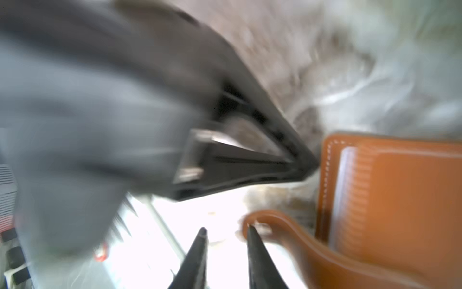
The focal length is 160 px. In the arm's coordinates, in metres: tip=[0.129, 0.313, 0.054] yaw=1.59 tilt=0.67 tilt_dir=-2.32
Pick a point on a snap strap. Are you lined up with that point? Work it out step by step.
Snap strap: pixel (274, 225)
Going straight down, the gripper lands at: (248, 212)
Error right in the picture ≈ 0.024 m
Error up in the picture ≈ 0.004 m
Picture right, in the arm's axes = (cos(yaw), sin(yaw)) = (cos(1.59), sin(1.59)) = (-0.019, 1.000)
Picture up, in the arm's axes = (-sin(yaw), cos(yaw)) = (-1.000, -0.019)
Move = error right · picture right + error up · picture up = 0.024 · (-0.019, 1.000) + 0.004 · (-1.000, -0.019) = (-0.004, 0.024) m
Goal = tip + move = (0.129, 0.313) + (-0.004, 0.024) = (0.125, 0.337) m
Distance to move = √((-0.004)² + 0.024²) = 0.024 m
Lined up (within 0.02 m)? 0.024 ≥ 0.02, so no
